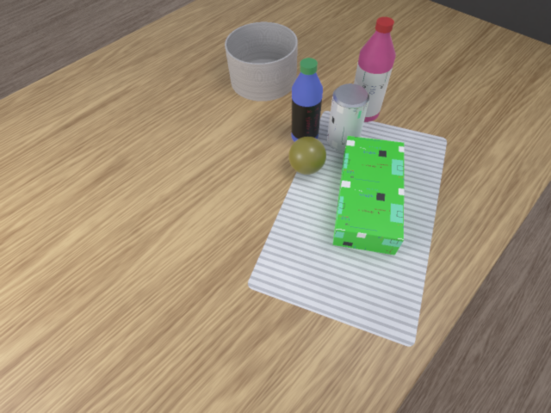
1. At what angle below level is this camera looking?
57 deg
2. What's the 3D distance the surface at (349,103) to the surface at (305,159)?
4.9 inches
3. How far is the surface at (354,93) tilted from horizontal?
0 deg
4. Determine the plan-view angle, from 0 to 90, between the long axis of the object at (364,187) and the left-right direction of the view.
79 deg
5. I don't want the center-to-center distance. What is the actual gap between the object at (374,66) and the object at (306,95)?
3.5 inches
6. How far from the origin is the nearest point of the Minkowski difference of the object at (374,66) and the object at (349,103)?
1.5 inches
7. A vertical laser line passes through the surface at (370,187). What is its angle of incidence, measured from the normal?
0 deg
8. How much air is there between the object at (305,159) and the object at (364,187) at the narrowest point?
1.3 inches
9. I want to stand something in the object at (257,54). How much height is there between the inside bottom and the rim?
3.7 inches
